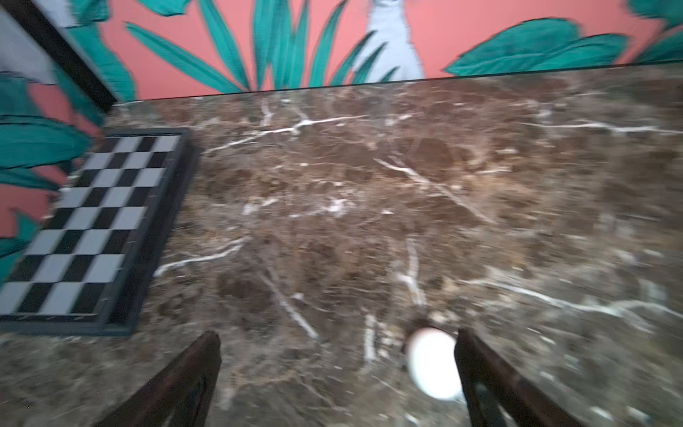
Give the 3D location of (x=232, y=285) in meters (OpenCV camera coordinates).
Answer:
(-0.114, 0.083, 0.268)

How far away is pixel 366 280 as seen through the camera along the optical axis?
0.264 meters

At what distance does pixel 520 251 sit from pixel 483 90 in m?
0.282

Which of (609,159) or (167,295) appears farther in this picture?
(609,159)

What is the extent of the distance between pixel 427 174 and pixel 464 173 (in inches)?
1.94

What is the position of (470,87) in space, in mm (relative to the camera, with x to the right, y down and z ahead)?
(241, -196, 425)

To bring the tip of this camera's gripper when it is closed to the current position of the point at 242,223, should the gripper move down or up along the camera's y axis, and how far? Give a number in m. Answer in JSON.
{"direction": "up", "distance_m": 0.030}

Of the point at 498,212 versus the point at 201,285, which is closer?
the point at 201,285

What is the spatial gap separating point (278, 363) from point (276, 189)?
0.193m

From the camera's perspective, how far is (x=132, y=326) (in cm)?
24.7

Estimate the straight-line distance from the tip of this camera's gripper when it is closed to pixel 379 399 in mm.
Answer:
165

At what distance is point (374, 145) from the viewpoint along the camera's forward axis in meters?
0.365

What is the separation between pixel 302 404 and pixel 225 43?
49.4 centimetres

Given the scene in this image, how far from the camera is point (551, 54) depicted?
45.5 centimetres

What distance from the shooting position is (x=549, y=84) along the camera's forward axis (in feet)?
1.374

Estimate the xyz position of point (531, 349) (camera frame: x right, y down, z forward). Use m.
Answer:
(0.185, 0.126, 0.225)

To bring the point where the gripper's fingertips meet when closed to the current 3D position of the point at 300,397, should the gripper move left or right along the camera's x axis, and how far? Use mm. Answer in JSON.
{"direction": "left", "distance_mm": 30}

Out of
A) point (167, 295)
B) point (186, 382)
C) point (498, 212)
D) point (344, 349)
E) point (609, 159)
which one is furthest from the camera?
point (609, 159)

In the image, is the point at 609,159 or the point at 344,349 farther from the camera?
the point at 609,159

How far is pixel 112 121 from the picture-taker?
420 mm

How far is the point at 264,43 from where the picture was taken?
0.414m

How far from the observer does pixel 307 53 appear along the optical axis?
0.431 m

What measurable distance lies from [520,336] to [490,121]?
0.293 m

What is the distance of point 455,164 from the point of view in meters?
0.339

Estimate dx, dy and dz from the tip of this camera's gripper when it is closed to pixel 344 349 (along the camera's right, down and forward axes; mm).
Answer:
(10, 79, 138)

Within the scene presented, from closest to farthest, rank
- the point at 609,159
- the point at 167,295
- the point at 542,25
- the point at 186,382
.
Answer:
1. the point at 186,382
2. the point at 167,295
3. the point at 609,159
4. the point at 542,25

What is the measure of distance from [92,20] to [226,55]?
7.76 inches
